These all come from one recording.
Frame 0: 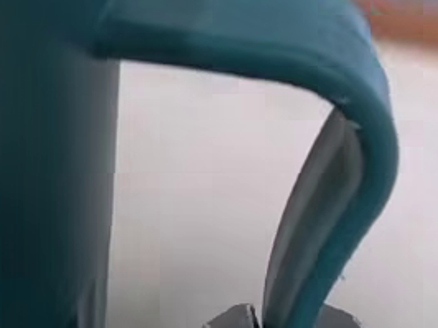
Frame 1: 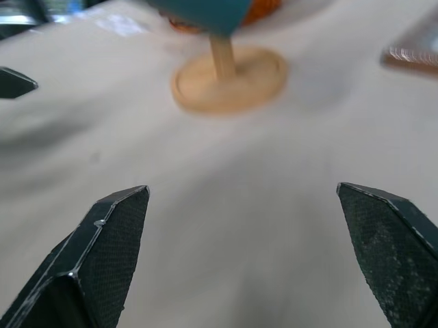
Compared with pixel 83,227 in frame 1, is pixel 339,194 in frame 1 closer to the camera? No.
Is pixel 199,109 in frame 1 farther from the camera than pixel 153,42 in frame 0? Yes.
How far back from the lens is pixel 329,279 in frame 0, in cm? Approx. 7.5 cm.
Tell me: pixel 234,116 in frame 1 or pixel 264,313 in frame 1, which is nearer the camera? Pixel 264,313 in frame 1.
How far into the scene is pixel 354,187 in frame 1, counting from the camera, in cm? Approx. 9.1 cm.
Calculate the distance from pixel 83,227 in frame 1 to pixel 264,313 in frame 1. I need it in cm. Approx. 9.5 cm.
